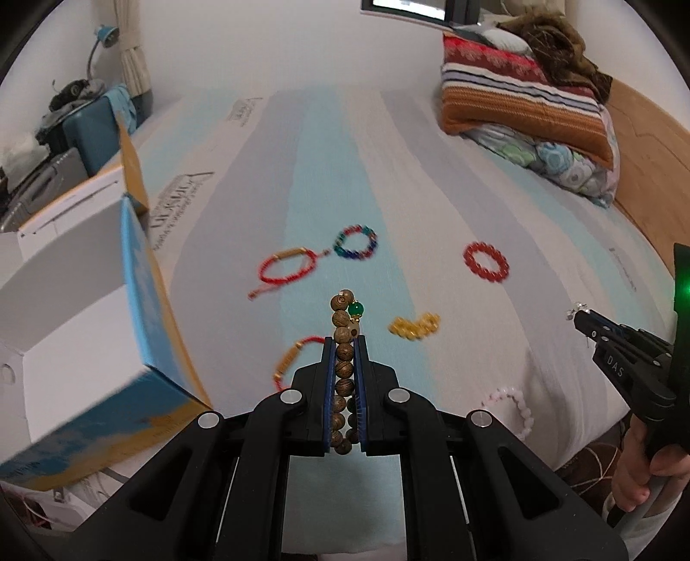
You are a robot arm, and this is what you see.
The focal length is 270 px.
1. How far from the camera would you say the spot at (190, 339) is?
It's roughly 251 mm from the lens.
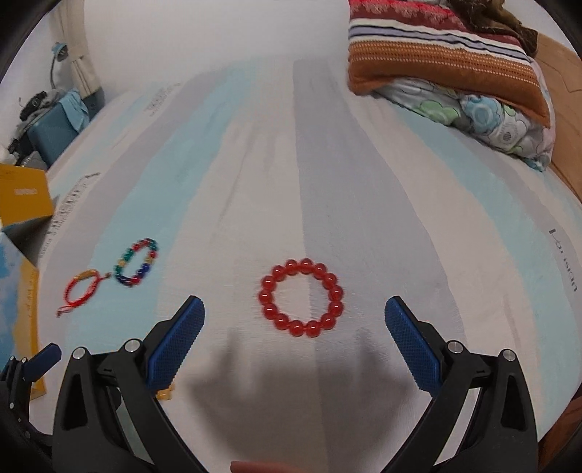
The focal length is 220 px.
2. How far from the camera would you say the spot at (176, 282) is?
It's roughly 204 mm from the lens.
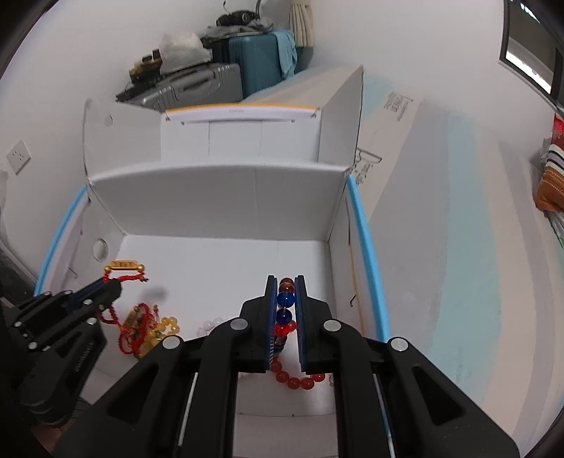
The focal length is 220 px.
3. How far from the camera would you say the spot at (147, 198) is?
It's roughly 236 mm from the lens.
